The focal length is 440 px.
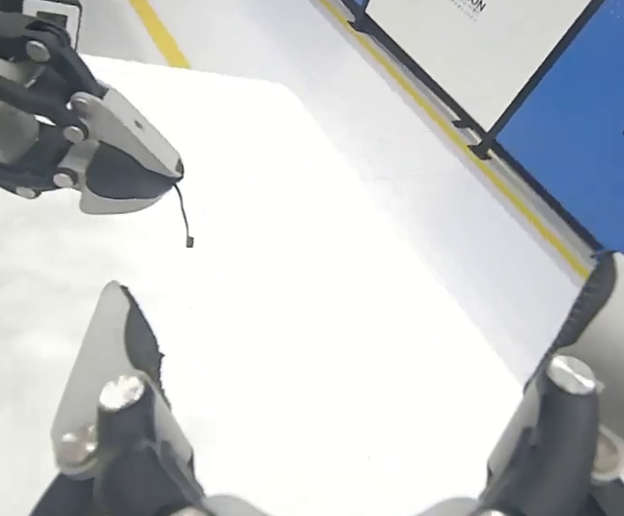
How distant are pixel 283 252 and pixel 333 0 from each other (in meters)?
3.134

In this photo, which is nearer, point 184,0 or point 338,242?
point 338,242

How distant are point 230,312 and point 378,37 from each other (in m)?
2.930

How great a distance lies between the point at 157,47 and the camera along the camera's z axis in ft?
5.986

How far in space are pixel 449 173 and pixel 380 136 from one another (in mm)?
400

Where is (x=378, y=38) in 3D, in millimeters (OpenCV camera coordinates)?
(487, -1502, 2795)

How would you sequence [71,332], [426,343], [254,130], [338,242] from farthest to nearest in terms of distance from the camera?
[254,130], [338,242], [426,343], [71,332]

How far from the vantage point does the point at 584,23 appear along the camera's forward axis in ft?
6.045

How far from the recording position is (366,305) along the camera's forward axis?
441mm

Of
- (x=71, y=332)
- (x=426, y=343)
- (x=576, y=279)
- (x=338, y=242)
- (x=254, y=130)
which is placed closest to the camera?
(x=71, y=332)

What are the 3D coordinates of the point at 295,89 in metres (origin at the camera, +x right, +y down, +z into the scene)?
(-0.055, -0.824, 2.031)

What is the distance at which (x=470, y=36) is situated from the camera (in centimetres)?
228.8

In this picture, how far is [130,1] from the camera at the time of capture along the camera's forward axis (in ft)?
6.432

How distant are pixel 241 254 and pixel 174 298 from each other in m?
0.084

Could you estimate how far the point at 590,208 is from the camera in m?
1.983

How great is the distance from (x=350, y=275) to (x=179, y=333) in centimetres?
19.6

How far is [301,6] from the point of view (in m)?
2.695

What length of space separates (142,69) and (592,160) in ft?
7.064

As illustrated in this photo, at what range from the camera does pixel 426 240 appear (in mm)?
1660

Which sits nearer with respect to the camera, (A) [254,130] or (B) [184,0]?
(A) [254,130]

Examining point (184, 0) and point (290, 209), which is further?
point (184, 0)

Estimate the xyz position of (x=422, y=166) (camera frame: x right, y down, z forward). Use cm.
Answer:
(57.1, -45.3, 200.2)

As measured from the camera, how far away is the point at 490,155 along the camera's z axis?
7.706ft
